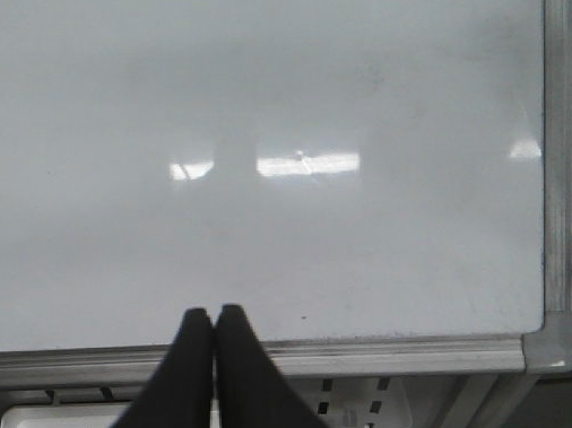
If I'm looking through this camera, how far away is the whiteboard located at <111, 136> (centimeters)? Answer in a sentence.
The distance between the lens and the whiteboard located at <111, 136> is 27.0 cm.
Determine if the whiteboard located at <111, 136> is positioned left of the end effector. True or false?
True.
